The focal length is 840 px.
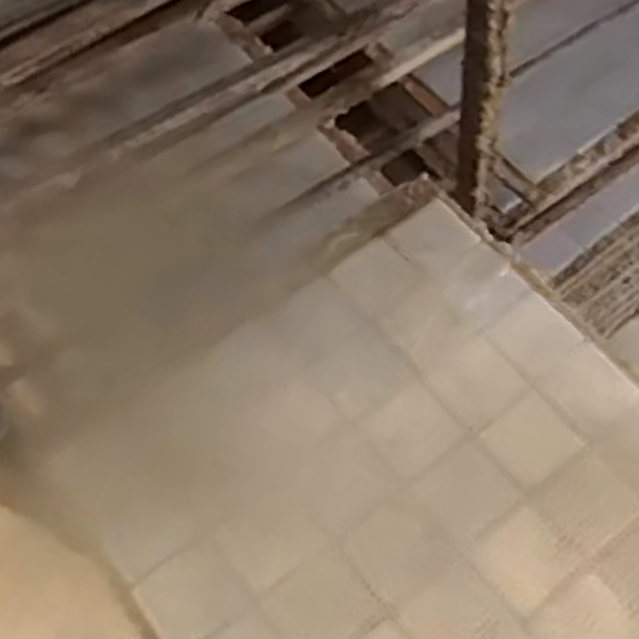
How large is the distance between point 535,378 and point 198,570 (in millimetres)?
220

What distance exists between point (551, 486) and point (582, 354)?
0.086m

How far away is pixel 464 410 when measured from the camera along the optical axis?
490 mm

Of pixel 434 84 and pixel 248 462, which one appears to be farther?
pixel 434 84

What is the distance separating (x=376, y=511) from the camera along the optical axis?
46.7 centimetres

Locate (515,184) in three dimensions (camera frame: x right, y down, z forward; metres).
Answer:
(0.156, -0.107, 0.655)

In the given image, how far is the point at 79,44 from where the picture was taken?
0.540 metres

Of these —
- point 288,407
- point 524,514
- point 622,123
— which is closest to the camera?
point 524,514

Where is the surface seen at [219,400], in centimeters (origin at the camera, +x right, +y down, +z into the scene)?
(-5.8, 4.9, 51.8)

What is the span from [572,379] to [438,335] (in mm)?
87

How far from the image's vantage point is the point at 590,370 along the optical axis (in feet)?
1.600

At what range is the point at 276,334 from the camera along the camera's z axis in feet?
1.742

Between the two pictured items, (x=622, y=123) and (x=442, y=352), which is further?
(x=622, y=123)

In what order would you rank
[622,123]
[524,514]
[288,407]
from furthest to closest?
[622,123] → [288,407] → [524,514]

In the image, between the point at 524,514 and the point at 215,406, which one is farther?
the point at 215,406

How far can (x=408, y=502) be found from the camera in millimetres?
467

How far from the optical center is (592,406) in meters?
0.476

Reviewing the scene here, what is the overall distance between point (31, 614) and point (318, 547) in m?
0.931

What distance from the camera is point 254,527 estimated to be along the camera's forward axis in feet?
1.544

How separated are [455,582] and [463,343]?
14.5 cm

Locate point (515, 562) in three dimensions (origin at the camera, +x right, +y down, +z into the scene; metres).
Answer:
(0.106, 0.132, 0.441)

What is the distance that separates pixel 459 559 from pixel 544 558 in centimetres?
4.7

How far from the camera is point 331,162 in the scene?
67.3 centimetres
